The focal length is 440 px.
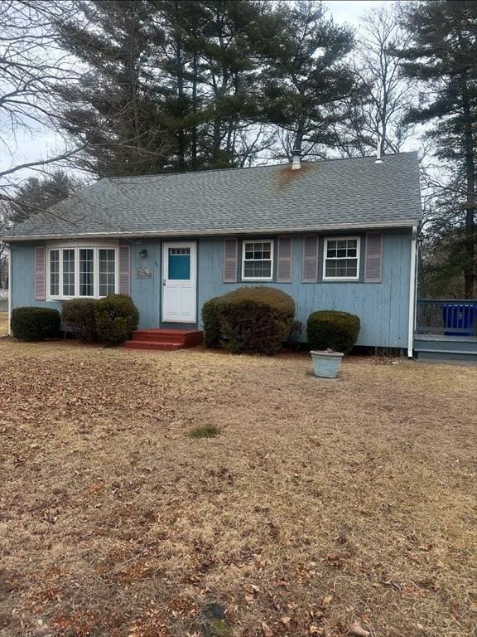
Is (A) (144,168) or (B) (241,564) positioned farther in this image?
(A) (144,168)

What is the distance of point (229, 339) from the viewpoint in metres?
9.23

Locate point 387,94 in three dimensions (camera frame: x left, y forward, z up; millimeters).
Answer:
(-7231, 21609, 10897)

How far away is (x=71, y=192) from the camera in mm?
9117

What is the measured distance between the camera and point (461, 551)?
2.59 meters

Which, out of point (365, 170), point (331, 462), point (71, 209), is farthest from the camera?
point (365, 170)

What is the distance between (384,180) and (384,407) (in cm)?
747

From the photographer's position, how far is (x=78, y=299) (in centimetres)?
1103

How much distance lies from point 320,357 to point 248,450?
338cm

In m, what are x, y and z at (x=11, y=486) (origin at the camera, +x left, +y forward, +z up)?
(1.70, 3.31, -1.25)

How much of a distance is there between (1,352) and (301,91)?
17684 millimetres

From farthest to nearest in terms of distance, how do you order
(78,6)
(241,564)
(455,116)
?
(455,116) > (78,6) > (241,564)

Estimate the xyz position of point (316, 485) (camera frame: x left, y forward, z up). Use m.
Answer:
(-0.60, 3.38, -1.27)

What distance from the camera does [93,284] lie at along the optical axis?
460 inches

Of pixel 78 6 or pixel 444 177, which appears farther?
pixel 444 177

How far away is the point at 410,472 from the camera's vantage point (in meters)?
3.63

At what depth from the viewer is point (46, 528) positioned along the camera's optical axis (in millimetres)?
2760

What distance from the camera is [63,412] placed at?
5.07m

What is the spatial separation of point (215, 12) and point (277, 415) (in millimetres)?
20651

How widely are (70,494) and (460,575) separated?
99.4 inches

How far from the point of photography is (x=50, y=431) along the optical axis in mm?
4461

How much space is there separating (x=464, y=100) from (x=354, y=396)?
17364 mm

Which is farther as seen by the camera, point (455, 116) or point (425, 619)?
point (455, 116)
